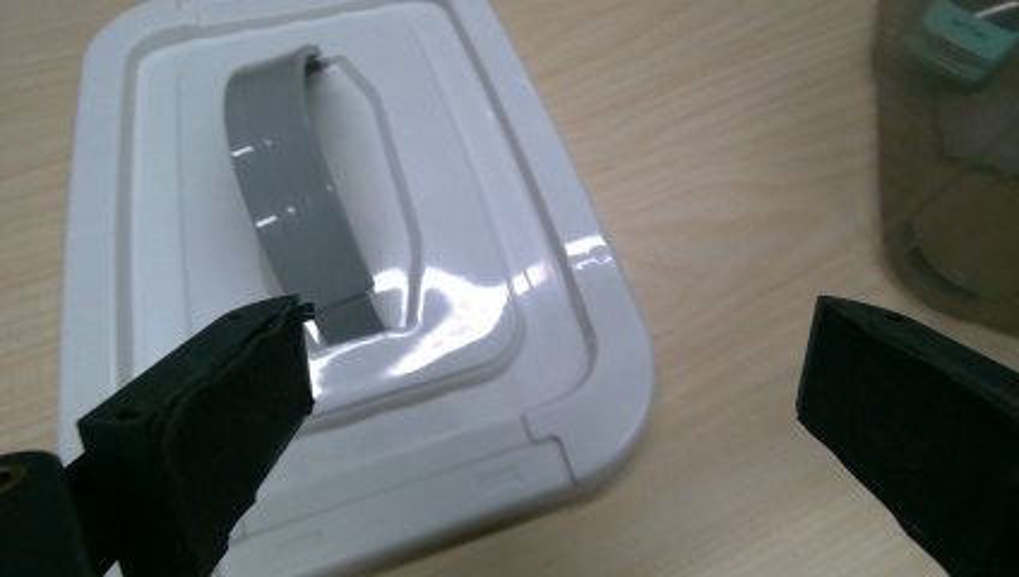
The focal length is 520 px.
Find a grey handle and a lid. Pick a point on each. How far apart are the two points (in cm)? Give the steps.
Grey handle: pixel (287, 205), depth: about 14.2 cm
Lid: pixel (503, 361), depth: about 15.7 cm
Gap across the image: about 7.4 cm
Depth gap = 15.7 - 14.2 = 1.5 cm
Distance = sqrt(gap across the image^2 + depth gap^2) = sqrt(7.4^2 + 1.5^2) = 7.6 cm
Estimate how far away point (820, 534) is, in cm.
14.5
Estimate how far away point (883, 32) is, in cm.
25.1
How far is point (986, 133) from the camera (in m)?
0.219
